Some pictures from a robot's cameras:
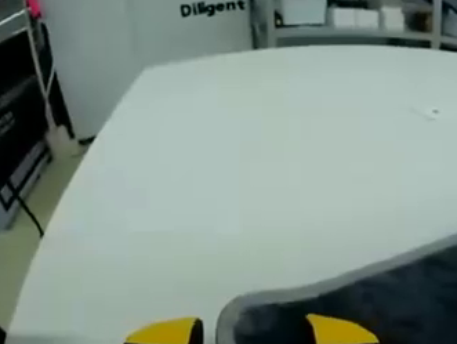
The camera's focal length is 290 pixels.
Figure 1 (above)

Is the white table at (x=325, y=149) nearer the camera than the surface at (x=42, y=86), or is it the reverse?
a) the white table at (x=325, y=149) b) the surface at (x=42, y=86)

a) the white table at (x=325, y=149)

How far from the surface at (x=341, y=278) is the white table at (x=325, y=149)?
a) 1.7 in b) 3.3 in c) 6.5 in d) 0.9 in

c) 6.5 in

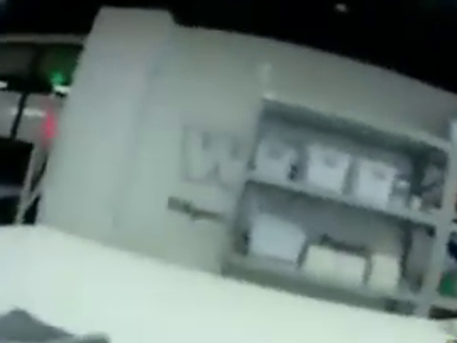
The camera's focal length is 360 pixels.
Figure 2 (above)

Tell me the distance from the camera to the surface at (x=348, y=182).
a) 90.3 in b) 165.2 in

a) 90.3 in

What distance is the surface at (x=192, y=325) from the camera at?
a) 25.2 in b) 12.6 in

a) 25.2 in

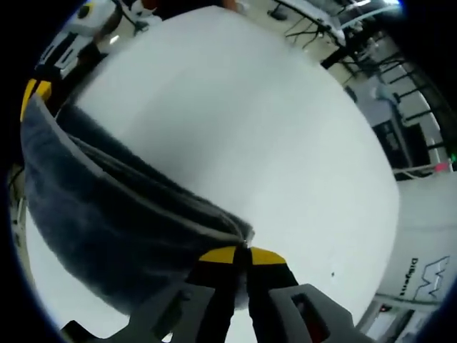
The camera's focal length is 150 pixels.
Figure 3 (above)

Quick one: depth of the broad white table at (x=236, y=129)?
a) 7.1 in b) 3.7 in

a) 7.1 in

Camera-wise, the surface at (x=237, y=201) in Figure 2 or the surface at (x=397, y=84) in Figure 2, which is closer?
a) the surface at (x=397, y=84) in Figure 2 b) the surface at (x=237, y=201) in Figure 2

b) the surface at (x=237, y=201) in Figure 2

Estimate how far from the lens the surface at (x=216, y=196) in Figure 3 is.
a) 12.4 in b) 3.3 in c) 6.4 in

c) 6.4 in

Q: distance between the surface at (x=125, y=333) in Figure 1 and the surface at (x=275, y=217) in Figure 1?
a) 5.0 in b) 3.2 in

a) 5.0 in

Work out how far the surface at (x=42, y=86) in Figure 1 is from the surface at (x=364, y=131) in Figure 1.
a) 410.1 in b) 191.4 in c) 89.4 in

c) 89.4 in

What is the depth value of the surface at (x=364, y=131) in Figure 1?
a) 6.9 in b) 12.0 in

b) 12.0 in

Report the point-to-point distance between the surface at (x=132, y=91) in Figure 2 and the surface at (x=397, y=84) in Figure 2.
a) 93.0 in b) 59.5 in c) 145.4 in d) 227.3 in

a) 93.0 in

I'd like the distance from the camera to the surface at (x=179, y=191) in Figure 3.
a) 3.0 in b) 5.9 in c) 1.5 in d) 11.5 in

b) 5.9 in

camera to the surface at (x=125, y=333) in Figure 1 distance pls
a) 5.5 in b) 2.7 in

a) 5.5 in

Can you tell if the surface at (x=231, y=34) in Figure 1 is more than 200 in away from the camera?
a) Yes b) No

b) No

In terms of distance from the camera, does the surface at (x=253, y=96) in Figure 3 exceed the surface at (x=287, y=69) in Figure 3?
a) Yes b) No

b) No

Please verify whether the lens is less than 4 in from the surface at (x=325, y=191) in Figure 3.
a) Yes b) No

b) No

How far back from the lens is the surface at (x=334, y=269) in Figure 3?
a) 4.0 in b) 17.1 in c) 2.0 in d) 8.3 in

d) 8.3 in

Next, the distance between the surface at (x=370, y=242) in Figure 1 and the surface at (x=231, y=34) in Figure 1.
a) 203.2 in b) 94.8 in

b) 94.8 in

